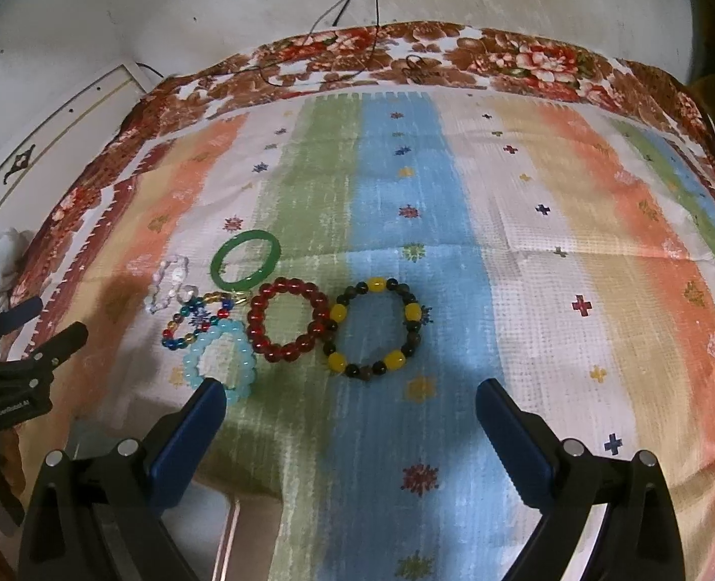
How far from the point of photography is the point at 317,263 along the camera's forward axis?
27.3 centimetres

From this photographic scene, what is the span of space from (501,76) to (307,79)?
45.3 centimetres

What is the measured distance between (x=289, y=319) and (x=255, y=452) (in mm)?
108

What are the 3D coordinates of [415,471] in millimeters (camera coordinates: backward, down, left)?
(-163, 110, -36)

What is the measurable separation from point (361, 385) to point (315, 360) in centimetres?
3.9

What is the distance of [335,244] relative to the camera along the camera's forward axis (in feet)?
0.933

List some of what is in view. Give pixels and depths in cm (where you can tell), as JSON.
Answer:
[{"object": "striped blanket", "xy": [503, 222], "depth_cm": 27.1}, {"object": "metal tin", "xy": [232, 540], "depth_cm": 9.9}, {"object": "turquoise bracelet", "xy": [221, 361]}]

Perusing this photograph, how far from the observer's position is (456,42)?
0.583m

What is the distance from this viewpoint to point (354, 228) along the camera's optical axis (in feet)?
0.963

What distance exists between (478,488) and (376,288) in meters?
0.166

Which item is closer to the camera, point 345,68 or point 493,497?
point 493,497

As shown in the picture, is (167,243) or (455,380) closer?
(455,380)

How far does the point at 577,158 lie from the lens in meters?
0.328

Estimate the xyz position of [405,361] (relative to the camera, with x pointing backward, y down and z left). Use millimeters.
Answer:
(-210, 49, -34)

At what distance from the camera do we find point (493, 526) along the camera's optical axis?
0.132 metres

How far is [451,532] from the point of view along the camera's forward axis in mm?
136

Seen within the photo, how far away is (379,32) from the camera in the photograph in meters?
0.654
